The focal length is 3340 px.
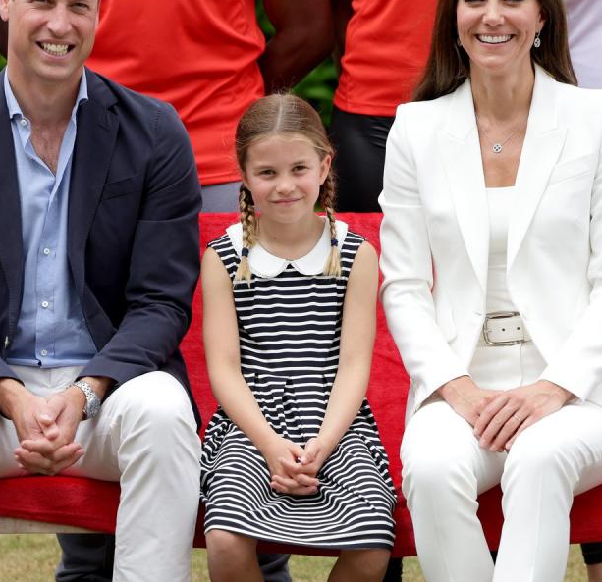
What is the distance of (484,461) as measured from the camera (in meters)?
7.45

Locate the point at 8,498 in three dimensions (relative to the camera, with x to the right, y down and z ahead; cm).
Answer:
(-66, 47, 751)

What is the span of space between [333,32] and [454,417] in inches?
92.3

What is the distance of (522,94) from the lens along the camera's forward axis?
814 cm

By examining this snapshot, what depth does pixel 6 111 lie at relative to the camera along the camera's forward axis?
7.99 meters

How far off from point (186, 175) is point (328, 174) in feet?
1.24

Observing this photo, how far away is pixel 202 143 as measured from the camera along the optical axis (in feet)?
29.8

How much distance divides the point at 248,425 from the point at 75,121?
89 cm

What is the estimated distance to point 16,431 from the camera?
7545 mm

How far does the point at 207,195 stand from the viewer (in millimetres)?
9185

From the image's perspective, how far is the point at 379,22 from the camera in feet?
29.9

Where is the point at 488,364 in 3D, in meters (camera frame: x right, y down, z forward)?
(0.44, 0.17, 7.88)

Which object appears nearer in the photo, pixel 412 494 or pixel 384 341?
pixel 412 494

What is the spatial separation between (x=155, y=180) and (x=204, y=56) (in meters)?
1.05

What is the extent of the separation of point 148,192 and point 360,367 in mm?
677

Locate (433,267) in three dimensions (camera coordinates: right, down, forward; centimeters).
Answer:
(32, -6, 815)

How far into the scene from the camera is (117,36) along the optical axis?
8942 millimetres

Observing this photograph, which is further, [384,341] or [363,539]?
[384,341]

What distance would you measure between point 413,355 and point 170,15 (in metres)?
1.51

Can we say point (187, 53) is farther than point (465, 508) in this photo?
Yes

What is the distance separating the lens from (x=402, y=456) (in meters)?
7.49
